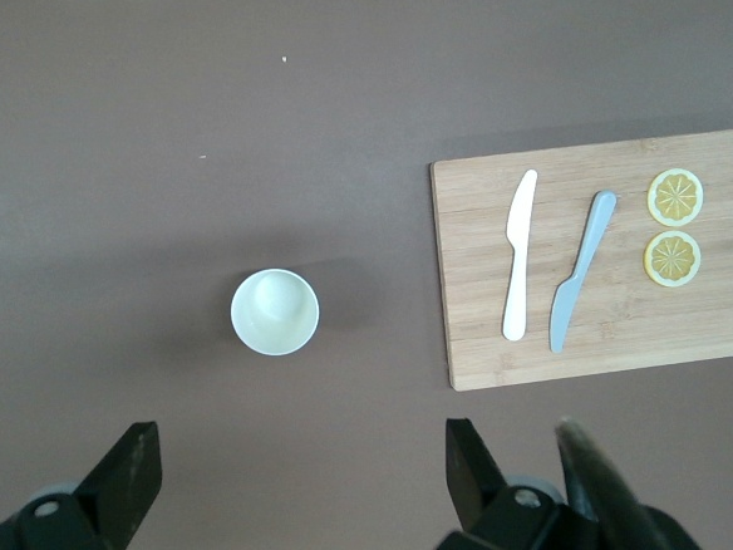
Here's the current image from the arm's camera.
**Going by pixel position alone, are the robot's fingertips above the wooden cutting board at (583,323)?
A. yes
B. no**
B.

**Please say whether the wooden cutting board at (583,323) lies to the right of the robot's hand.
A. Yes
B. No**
A.

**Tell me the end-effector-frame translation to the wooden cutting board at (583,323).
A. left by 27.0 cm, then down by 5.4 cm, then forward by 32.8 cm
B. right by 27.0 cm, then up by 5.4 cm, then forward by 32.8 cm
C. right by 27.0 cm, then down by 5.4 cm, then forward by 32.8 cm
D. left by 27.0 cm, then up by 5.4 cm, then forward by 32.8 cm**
C.

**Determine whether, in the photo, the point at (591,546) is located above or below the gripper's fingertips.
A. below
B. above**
A.

